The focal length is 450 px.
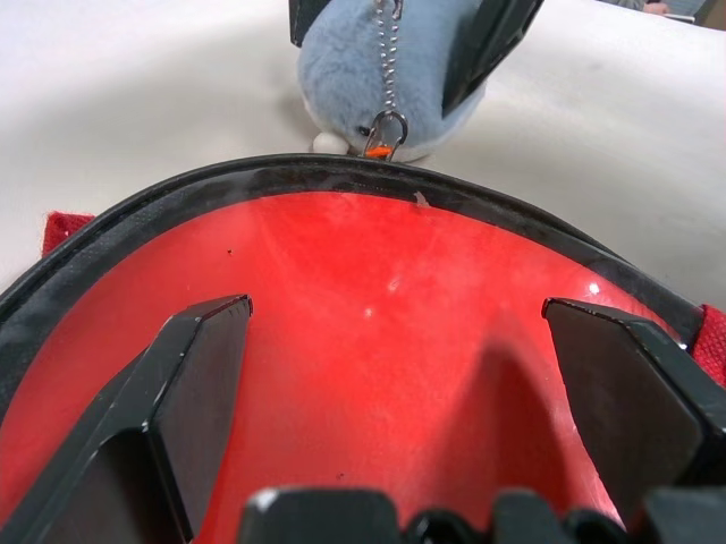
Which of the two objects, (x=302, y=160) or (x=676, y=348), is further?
(x=302, y=160)

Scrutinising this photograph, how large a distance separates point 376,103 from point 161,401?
0.434ft

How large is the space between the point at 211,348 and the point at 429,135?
0.122m

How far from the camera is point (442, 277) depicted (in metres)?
0.128

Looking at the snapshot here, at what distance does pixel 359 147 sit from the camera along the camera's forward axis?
173 millimetres

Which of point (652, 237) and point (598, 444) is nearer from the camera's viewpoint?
point (598, 444)

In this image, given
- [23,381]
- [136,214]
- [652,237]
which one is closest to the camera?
[23,381]

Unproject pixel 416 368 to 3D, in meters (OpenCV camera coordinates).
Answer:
(0.013, 0.023, 0.107)

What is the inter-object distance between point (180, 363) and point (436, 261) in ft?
0.275

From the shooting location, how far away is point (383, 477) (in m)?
0.094

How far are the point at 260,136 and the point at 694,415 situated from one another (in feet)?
0.617

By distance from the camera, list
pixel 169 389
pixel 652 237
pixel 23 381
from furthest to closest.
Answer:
pixel 652 237
pixel 23 381
pixel 169 389

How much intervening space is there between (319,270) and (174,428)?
6.9 centimetres

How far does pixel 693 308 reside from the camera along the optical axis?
12.4cm

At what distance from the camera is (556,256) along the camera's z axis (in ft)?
0.442

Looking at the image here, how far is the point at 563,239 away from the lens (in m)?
0.139

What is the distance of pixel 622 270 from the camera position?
13.2 cm

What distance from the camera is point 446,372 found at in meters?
0.107

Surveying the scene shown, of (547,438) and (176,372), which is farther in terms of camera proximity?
(547,438)

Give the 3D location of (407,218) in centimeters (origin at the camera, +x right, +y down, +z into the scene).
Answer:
(1.4, -1.8, 14.3)

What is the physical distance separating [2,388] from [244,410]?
4.9cm

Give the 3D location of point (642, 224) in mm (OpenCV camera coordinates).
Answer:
(120, -21, 191)

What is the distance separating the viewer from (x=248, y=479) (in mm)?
93
